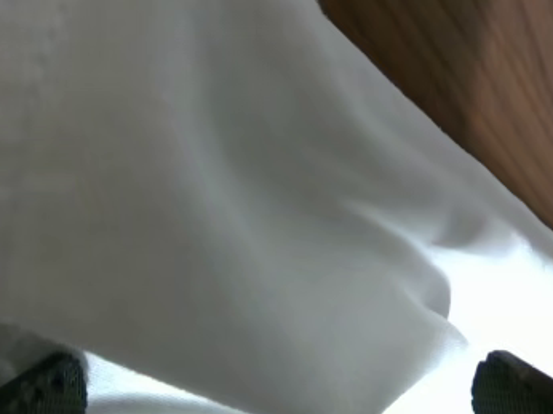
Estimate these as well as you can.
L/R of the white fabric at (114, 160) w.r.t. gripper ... Left.
